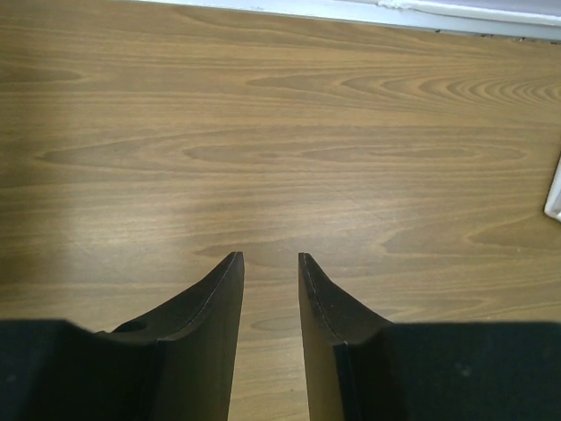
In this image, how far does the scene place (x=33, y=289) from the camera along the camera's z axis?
0.30m

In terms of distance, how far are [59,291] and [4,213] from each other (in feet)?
0.26

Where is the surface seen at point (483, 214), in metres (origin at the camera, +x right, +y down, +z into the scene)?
(0.232, 0.004, 0.393)

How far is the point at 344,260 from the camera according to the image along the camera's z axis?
355 mm

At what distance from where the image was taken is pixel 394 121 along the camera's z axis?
0.38 m

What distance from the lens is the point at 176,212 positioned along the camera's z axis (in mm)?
323

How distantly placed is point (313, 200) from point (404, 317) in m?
0.16

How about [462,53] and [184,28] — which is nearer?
[184,28]

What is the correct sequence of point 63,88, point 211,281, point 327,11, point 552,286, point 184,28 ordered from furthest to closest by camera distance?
point 552,286 > point 327,11 > point 184,28 > point 63,88 > point 211,281

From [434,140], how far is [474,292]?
0.18 meters

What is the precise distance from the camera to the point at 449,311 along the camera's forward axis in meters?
0.38

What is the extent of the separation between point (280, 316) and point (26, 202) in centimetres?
24.7

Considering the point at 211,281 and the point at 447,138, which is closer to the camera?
the point at 211,281

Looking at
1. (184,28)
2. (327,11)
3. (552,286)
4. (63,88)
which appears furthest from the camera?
(552,286)

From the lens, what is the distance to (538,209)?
0.41 metres

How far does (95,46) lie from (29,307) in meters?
0.24

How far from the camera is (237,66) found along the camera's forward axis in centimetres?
34.2

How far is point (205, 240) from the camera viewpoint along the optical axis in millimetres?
327

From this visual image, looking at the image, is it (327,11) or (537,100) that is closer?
(327,11)

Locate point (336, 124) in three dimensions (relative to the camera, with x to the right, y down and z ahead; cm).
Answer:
(5.7, -8.8, 36.1)

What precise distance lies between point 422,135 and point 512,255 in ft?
0.58

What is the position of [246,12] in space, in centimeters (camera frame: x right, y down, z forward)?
(-3.4, -19.5, 34.7)

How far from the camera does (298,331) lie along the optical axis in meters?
0.34
